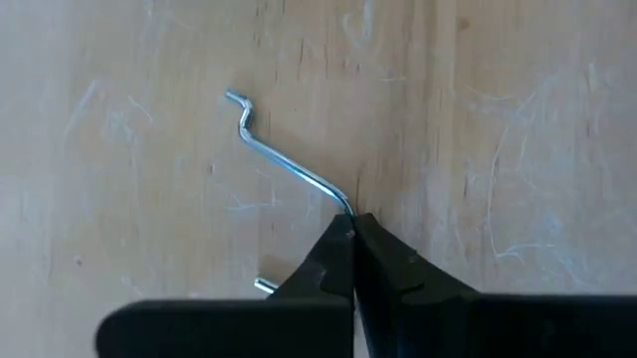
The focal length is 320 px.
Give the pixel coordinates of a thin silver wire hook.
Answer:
(289, 163)

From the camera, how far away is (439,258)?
0.093 meters

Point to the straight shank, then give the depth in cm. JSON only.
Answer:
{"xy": [341, 202], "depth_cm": 9.2}

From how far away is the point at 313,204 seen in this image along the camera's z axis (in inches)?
3.63

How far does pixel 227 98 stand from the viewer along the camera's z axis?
0.299ft

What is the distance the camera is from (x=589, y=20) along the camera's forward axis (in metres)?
0.095

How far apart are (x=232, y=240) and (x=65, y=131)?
0.182 feet

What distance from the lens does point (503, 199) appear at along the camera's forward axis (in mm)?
94

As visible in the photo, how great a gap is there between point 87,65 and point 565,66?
139mm

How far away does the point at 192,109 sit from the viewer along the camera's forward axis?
90mm

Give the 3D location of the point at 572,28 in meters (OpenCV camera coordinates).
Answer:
(0.076, -0.045, 0.095)

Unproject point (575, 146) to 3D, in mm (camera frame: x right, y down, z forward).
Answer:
(77, -9, 95)

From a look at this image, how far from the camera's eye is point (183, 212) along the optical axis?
0.297ft

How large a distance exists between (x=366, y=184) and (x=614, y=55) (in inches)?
3.31

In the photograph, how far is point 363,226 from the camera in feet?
0.301

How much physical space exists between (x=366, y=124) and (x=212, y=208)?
5.0cm
